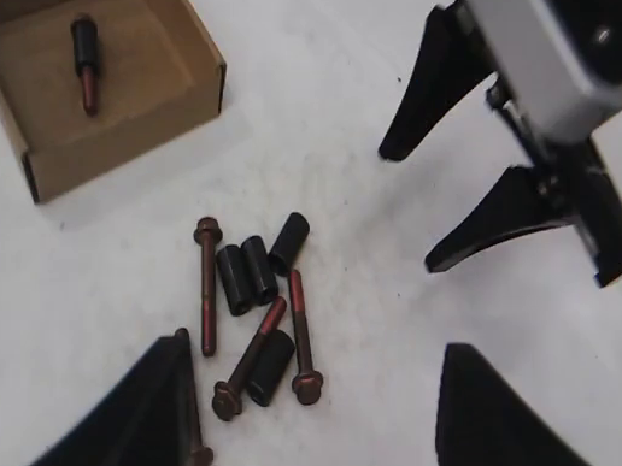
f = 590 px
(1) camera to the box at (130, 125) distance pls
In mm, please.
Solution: I'd say 327 mm.
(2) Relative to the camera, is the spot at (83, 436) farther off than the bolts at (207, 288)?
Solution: nope
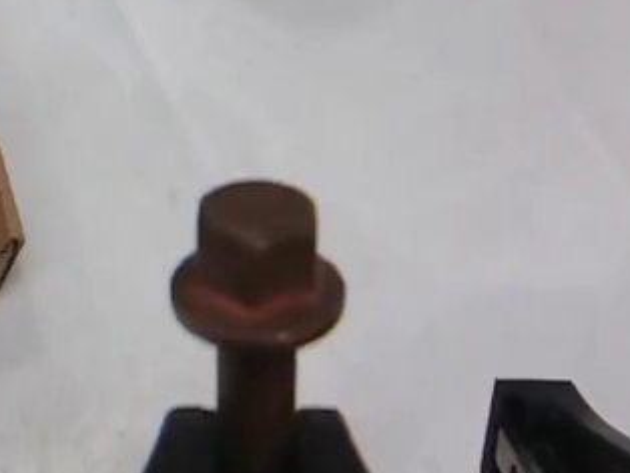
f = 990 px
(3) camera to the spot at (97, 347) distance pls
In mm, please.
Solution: I'd say 377 mm.
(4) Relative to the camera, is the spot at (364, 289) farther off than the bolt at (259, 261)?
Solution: yep
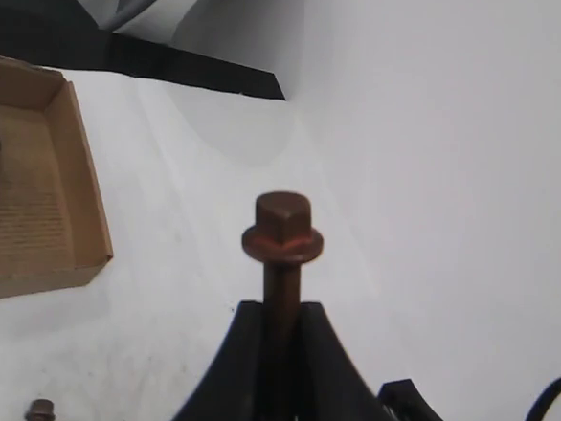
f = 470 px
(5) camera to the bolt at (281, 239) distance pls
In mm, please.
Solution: I'd say 98 mm.
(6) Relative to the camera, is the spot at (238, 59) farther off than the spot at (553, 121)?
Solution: yep
